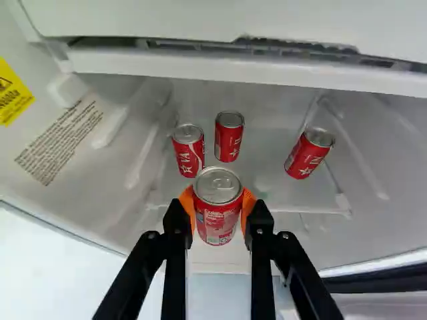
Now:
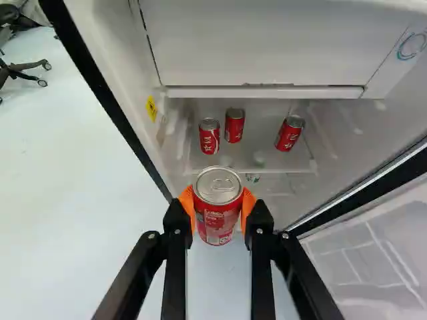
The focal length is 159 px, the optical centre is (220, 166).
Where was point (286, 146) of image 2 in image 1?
[303, 172]
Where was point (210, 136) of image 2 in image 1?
[188, 152]
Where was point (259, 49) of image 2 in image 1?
out of view
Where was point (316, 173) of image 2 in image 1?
[347, 215]
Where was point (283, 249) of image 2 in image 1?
on the gripper
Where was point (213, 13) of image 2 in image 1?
out of view
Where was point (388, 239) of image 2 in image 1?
out of view
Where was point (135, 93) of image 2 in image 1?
out of view
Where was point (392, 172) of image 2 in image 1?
out of view
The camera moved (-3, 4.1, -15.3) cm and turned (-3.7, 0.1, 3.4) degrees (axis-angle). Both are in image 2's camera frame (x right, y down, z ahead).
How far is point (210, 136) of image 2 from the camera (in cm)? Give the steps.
Same point in image 1: (188, 152)
Lens distortion: small
With the camera's turn undone = (188, 152) rotated by (3.7, -0.1, -3.4) degrees = (186, 144)
Disparity in x = 186 - 210 = -24 px
Pixels from centre = 186 - 220 = -34 px
Depth = (focal length * move right - pixels from centre * move ahead) / disparity = (159 * (-3) - (-34) * (-15.3)) / (-24) = (-477 - 520.2) / (-24) = -997.2 / (-24) = 41.6 cm
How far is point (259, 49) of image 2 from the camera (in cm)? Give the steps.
Same point in image 1: out of view, so can't triangulate
Estimated depth ≈ 20.4 cm
